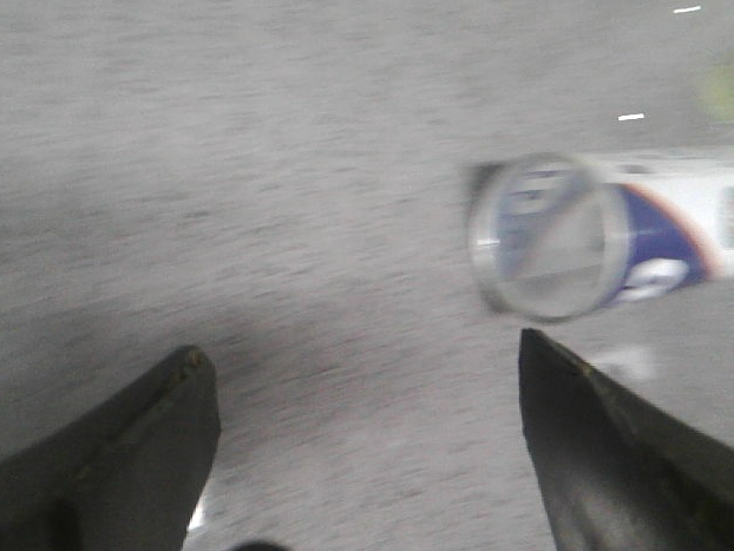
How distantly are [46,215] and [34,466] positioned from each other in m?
0.135

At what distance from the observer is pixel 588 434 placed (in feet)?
0.289

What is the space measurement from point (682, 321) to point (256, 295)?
260 millimetres

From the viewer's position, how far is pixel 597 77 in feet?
1.112

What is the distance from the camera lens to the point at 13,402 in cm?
17.2

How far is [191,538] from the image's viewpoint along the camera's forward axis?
0.628 ft

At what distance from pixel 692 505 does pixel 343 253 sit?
17.8 centimetres

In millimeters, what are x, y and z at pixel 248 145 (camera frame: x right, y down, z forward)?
(-45, -50, 221)

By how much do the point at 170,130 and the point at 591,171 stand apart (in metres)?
0.162

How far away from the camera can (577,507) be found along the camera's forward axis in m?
0.090

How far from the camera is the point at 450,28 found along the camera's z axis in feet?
0.933

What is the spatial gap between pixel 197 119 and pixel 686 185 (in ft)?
0.638

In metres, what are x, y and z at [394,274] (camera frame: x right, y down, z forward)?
(0.012, -0.001, 0.246)

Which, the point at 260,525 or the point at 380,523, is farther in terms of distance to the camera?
the point at 380,523

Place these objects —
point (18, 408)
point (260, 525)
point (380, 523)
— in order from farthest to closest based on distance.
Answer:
1. point (380, 523)
2. point (260, 525)
3. point (18, 408)

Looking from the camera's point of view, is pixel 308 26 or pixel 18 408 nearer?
pixel 18 408

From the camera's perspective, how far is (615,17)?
14.02 inches

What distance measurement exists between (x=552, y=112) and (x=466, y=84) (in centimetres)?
6.0

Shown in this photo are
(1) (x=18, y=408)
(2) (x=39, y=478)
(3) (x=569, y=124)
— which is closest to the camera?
(2) (x=39, y=478)

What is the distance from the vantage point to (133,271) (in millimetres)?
193

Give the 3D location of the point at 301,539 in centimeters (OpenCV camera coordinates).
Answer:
(-2.3, 9.2, 21.0)

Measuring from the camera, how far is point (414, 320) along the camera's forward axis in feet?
0.813

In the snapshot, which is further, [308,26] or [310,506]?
[308,26]
